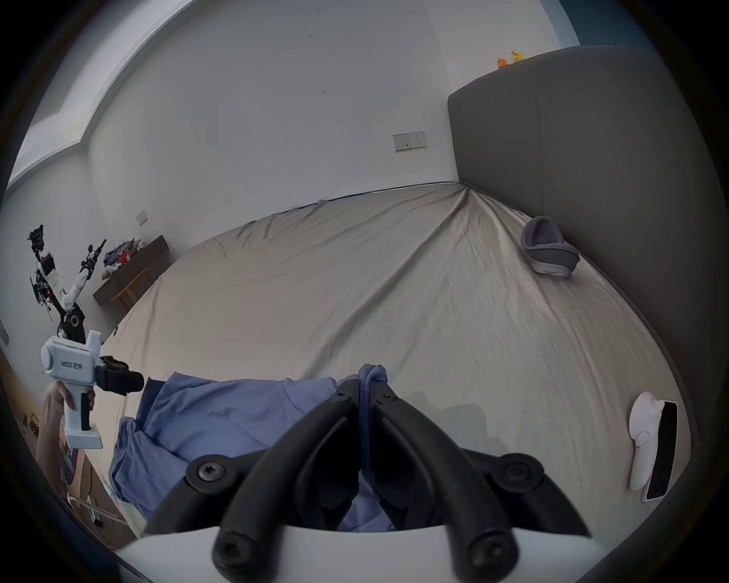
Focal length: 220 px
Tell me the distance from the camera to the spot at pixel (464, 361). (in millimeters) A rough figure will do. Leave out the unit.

251

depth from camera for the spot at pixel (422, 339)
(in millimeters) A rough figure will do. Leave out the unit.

295

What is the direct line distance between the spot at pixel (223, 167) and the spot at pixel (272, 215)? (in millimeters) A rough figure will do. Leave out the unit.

470

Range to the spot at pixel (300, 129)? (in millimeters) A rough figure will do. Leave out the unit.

916

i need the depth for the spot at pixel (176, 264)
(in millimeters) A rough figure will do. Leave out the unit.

1076

